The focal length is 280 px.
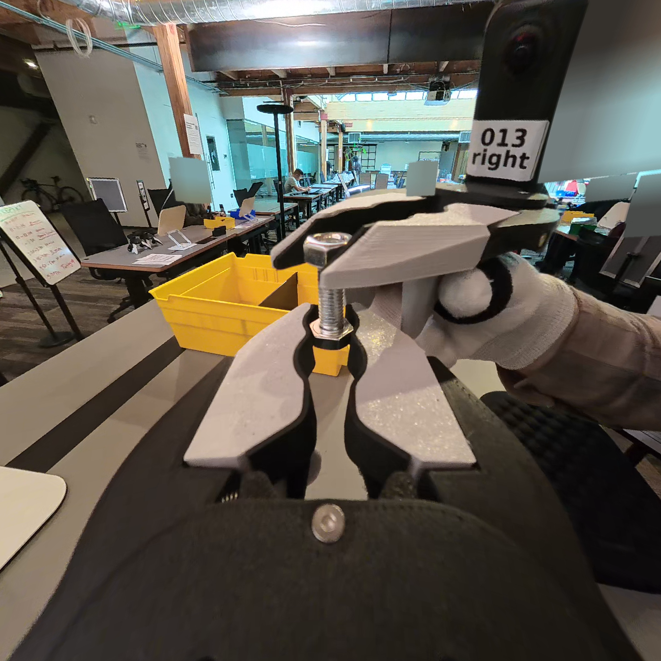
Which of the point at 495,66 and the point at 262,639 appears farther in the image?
the point at 495,66

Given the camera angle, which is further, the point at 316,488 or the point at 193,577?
the point at 316,488

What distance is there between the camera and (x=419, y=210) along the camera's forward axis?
0.142 metres

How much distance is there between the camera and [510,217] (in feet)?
0.368

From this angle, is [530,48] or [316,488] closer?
[530,48]

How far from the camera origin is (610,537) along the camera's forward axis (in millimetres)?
211

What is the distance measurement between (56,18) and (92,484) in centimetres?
593.8

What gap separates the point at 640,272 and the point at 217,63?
15.786 ft

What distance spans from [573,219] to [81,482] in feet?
13.849

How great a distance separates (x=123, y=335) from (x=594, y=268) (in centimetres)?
273.5

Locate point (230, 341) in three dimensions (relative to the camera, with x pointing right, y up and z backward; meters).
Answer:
(-0.147, -0.016, -0.406)

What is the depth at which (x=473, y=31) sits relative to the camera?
2937 mm

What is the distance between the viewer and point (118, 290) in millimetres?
3491

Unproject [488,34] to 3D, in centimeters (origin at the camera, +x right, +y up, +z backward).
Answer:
(7.7, 14.4, -13.5)

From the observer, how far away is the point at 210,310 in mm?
377

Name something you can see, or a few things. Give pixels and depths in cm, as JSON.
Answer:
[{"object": "yellow plastic bin", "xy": [229, 307], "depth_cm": 36.3}]

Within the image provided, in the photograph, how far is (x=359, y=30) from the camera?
3.084 m

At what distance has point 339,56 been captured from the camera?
10.659 feet
